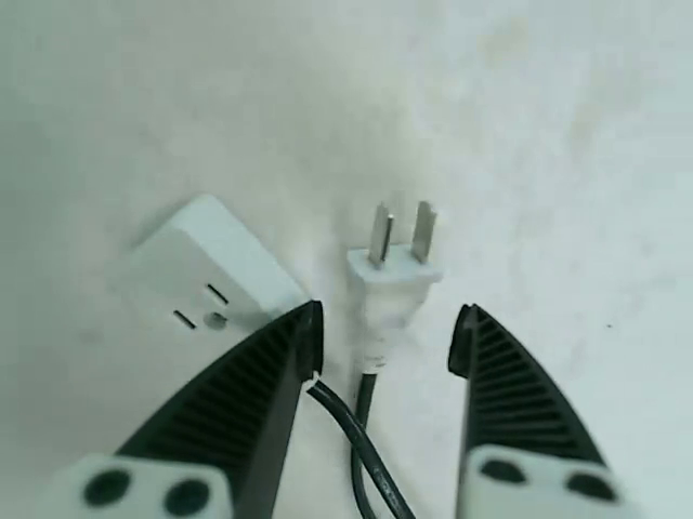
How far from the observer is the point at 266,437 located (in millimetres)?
91

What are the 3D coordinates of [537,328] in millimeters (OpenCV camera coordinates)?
(52, 20, 142)

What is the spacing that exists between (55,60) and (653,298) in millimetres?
164

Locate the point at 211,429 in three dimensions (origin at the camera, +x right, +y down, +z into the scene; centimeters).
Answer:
(-2.6, 3.1, 8.8)

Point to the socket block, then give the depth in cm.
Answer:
(211, 283), 13.2 cm

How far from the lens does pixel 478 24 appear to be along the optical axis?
10.7cm

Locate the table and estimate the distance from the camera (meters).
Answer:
(540, 129), 0.117 meters

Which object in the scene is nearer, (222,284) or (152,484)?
(152,484)

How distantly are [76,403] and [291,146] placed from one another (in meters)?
0.11

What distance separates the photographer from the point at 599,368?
0.15 m

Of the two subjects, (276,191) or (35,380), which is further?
(35,380)

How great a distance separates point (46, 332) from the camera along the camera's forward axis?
5.70 inches

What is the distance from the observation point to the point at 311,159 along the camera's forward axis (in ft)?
0.40

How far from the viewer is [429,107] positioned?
115 millimetres

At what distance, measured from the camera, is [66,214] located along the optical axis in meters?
0.13

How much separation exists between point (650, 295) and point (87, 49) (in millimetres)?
156

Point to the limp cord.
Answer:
(364, 434)

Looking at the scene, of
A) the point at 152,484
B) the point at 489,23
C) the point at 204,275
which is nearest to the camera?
the point at 152,484

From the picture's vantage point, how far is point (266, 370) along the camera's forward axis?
104mm

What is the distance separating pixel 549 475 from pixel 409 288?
0.07 metres
